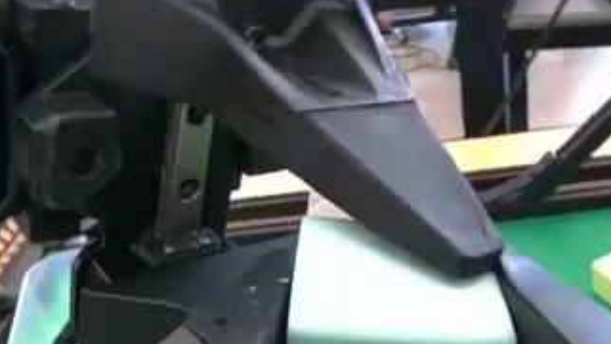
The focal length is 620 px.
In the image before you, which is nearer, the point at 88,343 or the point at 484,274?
the point at 484,274

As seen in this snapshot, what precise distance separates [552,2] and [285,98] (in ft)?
3.110

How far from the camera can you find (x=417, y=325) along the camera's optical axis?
0.279 feet

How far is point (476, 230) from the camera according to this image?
0.099 m

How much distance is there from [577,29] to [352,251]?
0.901 meters

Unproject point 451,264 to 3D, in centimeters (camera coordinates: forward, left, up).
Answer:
(9.4, -2.2, -1.4)

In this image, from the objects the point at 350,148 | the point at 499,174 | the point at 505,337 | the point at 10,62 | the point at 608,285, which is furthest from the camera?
the point at 499,174

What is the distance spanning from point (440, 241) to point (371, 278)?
0.012 meters

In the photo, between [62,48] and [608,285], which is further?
[608,285]

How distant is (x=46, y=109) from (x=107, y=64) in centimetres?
2.8

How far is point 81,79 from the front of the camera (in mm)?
142

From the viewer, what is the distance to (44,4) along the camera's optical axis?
0.139 meters

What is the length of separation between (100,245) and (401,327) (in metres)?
0.098

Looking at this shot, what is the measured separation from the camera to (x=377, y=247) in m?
0.102

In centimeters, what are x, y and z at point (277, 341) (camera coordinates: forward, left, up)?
(8.4, 0.4, -2.3)

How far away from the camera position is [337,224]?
0.108 m

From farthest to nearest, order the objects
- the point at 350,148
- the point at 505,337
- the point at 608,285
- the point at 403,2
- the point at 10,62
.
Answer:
the point at 403,2 → the point at 608,285 → the point at 10,62 → the point at 350,148 → the point at 505,337

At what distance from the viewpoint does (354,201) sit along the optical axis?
104 mm

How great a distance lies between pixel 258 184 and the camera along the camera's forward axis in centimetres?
71.9

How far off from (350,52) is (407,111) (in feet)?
0.063

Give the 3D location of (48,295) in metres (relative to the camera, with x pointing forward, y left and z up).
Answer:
(0.549, 0.226, -0.109)

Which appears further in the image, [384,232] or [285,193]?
[285,193]

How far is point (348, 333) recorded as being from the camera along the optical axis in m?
0.085
